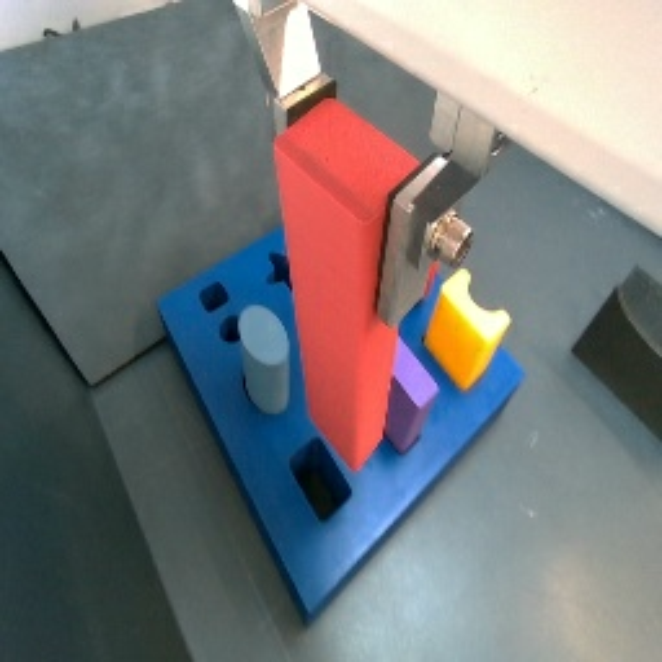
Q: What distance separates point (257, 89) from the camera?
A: about 41.7 centimeters
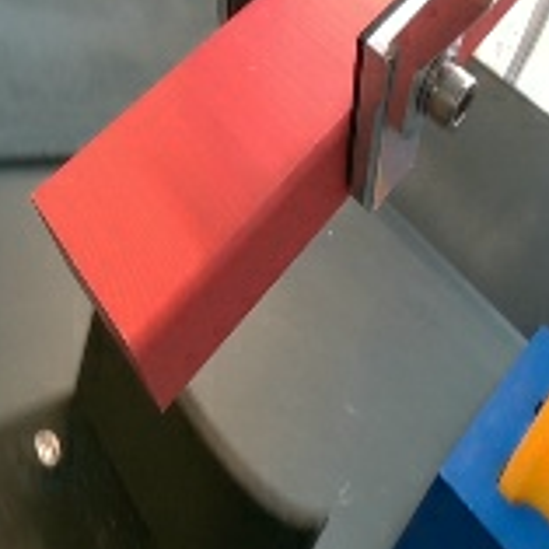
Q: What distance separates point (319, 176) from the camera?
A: about 12.1 centimeters
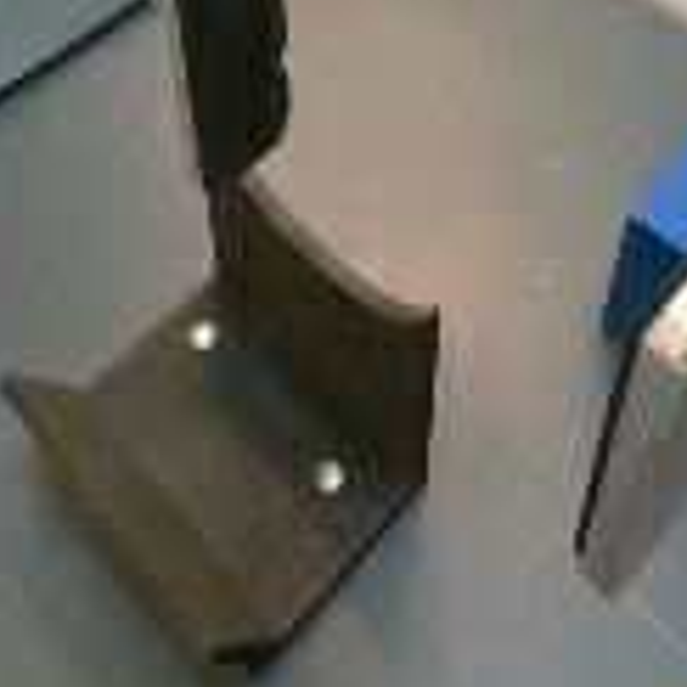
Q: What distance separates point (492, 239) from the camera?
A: about 40.8 centimeters
